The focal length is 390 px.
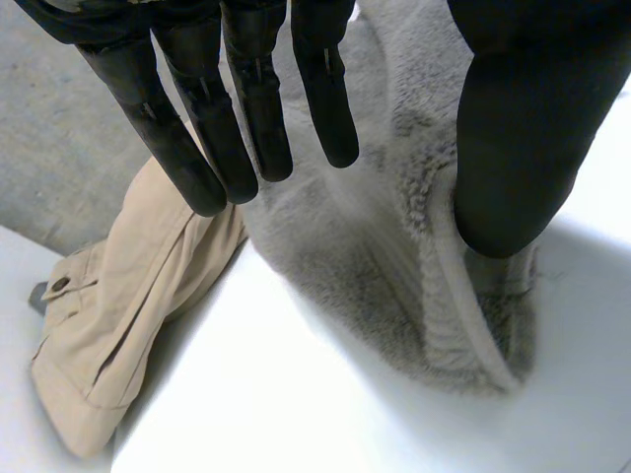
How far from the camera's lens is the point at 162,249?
0.278 m

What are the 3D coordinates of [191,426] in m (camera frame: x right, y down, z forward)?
(-0.082, 0.122, 0.252)

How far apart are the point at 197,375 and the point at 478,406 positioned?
190mm

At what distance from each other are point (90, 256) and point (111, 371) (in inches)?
7.70

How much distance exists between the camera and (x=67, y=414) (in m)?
0.272

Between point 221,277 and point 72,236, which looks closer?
point 221,277

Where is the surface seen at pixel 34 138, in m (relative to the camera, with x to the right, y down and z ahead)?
(-0.351, -0.126, 0.476)

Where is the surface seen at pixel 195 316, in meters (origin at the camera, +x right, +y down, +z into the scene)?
(-0.097, 0.062, 0.311)

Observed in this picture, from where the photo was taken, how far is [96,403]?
266 millimetres

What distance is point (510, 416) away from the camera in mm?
156

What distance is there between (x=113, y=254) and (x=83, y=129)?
30.5 centimetres

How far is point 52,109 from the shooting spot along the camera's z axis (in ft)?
1.554

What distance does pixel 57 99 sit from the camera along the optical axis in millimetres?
471

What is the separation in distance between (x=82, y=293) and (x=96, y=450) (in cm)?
14.6

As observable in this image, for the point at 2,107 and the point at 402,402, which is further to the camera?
the point at 2,107

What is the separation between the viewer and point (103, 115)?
1.624ft

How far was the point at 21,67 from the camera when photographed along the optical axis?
1.474 feet

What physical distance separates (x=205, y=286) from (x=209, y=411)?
0.323 ft

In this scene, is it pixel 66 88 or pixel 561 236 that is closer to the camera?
pixel 561 236

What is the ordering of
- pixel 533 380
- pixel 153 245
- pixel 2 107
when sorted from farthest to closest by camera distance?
1. pixel 2 107
2. pixel 153 245
3. pixel 533 380

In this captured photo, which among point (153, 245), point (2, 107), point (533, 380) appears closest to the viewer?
point (533, 380)

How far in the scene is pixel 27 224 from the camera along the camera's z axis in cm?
50.5

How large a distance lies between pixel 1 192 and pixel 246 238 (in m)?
0.380
